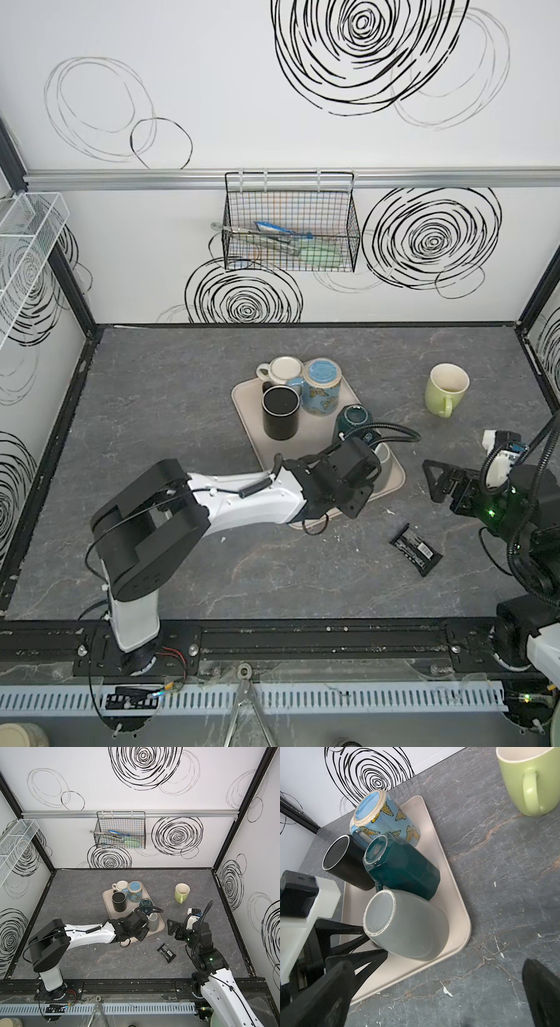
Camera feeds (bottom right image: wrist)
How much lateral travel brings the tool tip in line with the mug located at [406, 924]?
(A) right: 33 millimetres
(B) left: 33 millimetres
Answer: (B)
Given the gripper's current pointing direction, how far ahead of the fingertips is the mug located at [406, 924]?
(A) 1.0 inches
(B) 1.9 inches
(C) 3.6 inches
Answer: (C)
